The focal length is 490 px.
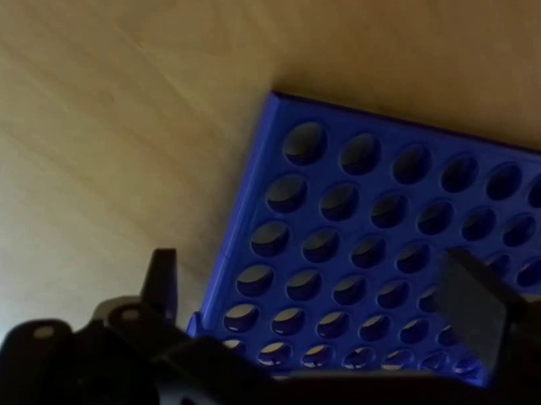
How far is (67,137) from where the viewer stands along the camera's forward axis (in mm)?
247

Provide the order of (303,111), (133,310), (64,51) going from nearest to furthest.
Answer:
1. (133,310)
2. (64,51)
3. (303,111)

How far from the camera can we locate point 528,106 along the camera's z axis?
1.002 ft

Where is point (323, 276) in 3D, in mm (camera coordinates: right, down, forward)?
(33, 47, 314)

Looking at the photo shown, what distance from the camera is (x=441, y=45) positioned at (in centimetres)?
26.4

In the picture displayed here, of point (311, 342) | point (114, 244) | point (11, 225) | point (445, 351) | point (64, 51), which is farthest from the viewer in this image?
point (445, 351)

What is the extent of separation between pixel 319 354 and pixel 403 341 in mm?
63

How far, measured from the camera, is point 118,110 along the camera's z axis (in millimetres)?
244

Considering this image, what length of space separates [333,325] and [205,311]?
101mm

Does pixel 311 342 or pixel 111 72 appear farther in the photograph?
pixel 311 342

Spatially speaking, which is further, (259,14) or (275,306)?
(275,306)

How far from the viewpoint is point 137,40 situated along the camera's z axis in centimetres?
22.4

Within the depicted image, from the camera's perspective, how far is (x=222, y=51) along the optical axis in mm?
237

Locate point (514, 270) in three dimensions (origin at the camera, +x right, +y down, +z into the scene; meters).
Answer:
(0.170, 0.048, 0.362)

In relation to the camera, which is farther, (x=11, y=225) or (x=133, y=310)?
(x=11, y=225)

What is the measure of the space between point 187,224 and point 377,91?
5.41 inches

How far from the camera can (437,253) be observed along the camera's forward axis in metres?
0.33

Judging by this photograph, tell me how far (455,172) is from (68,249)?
0.24 meters

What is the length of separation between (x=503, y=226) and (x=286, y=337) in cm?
16.0

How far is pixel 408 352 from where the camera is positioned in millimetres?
386

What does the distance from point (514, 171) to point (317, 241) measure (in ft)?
0.42

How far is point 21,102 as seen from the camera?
8.98 inches

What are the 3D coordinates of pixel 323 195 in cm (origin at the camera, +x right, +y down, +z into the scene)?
(2.9, -0.4, 28.0)
